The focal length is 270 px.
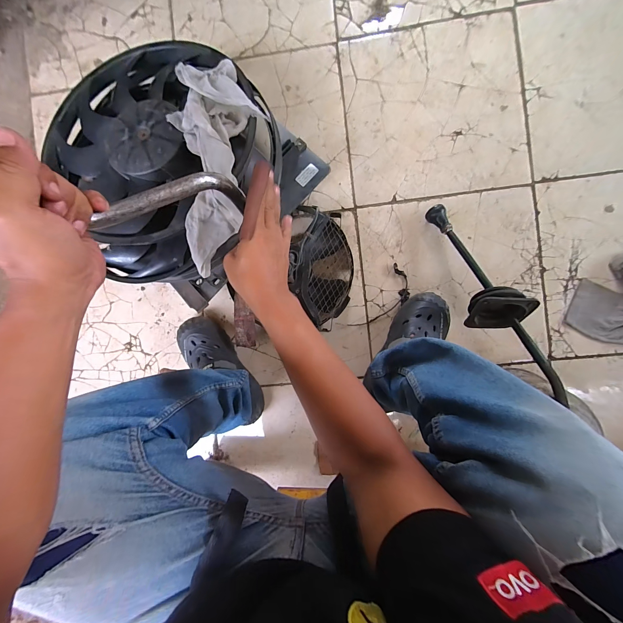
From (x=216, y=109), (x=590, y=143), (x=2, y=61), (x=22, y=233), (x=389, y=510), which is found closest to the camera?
(x=22, y=233)

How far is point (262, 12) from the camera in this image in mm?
626

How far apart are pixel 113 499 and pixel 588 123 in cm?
102.0

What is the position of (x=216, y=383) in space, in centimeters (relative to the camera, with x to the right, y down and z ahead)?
(-17.8, 13.4, 51.1)

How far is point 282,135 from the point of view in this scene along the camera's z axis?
0.570m

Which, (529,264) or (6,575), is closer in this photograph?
(6,575)

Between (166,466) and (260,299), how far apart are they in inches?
8.57

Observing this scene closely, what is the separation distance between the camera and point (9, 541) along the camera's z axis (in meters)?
0.183

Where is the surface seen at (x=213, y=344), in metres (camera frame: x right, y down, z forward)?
(-0.225, 0.076, 0.625)

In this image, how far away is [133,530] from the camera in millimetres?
258

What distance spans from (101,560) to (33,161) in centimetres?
33.2

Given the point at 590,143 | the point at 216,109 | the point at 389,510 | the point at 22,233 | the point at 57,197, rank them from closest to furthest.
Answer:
the point at 22,233
the point at 57,197
the point at 389,510
the point at 216,109
the point at 590,143

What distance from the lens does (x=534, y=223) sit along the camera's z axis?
59.8 cm

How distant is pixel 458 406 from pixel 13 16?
126.7 cm

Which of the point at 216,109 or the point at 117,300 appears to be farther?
the point at 117,300

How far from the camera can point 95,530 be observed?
0.242 metres

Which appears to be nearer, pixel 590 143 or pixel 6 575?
pixel 6 575

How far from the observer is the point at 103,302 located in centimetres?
69.5

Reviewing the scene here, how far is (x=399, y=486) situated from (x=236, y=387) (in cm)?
36.5

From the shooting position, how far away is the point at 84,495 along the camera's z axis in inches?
9.75

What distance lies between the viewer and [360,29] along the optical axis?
615 mm

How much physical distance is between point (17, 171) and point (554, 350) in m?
0.862

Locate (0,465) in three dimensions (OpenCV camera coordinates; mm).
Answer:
(-210, 104, 184)
